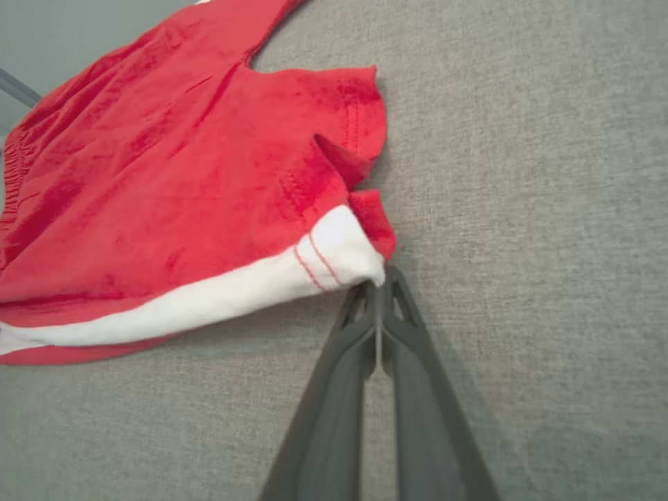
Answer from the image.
### closer to camera: the point at [263, 185] or the point at [634, 156]?
The point at [634, 156] is nearer.

### Could you estimate how far the point at [309, 351] is from the camera (centimetres)? Round it.
13 cm.

### The point at [547, 354] or the point at [192, 409]: which one is farther away from the camera?
I think the point at [192, 409].

